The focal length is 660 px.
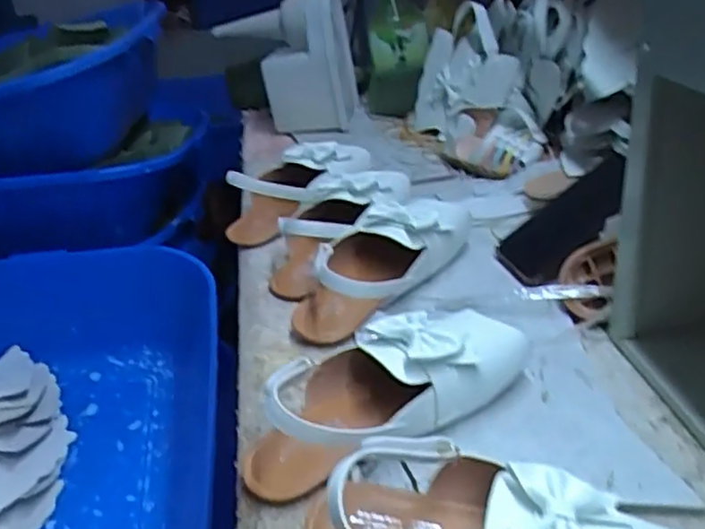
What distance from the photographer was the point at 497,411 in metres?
0.45

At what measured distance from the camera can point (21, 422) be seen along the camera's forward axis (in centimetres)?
87.2

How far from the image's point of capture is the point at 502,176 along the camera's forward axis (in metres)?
0.76

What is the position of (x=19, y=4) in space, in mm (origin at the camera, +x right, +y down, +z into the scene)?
(-1154, -900, 2317)

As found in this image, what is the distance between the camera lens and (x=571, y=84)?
716 millimetres

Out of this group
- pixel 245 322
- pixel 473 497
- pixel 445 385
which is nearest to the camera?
pixel 473 497

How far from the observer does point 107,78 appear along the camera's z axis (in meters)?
1.02

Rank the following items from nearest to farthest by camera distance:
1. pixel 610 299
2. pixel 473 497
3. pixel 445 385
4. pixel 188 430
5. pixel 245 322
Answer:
pixel 473 497 < pixel 445 385 < pixel 610 299 < pixel 245 322 < pixel 188 430

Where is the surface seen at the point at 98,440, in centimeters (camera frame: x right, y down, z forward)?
(-35.3, 24.4, 92.3)

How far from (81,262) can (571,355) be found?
29.94 inches

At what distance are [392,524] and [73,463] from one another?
0.68m

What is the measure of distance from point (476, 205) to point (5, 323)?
0.73 meters

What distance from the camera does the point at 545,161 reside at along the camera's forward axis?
0.73 metres

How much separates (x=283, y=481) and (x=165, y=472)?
559 mm

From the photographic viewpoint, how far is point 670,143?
40.3cm

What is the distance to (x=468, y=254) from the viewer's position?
0.64 m

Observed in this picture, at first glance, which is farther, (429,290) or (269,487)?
(429,290)

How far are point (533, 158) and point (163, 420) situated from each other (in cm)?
62.2

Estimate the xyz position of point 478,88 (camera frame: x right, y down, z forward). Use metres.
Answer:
(0.158, -0.220, 0.814)

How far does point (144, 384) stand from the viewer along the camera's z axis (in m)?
1.00

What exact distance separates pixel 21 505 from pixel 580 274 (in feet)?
2.36

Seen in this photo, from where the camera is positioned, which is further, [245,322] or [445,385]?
[245,322]

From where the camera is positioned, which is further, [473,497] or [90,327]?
[90,327]
